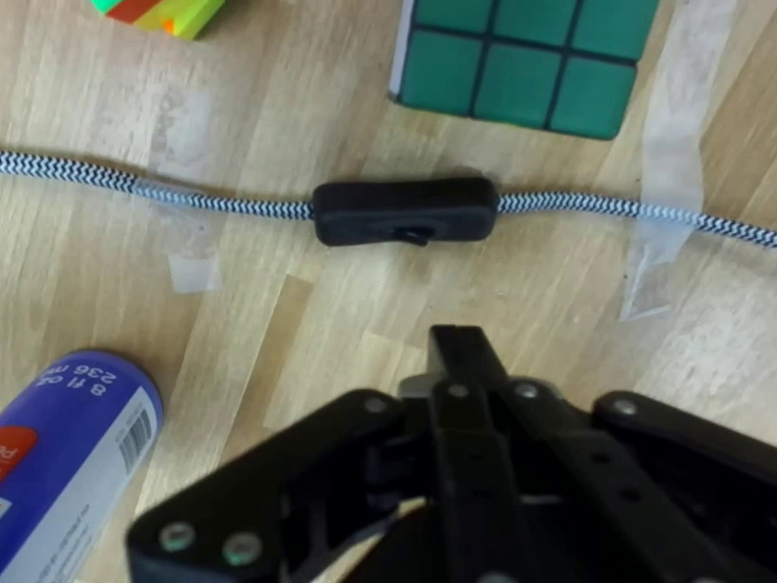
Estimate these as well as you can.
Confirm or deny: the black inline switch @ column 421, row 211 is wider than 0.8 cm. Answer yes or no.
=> Yes
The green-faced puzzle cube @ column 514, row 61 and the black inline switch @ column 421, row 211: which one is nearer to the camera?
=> The green-faced puzzle cube
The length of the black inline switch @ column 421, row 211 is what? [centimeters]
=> 5.8 cm
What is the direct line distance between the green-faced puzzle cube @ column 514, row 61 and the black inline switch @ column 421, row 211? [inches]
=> 2.3 in
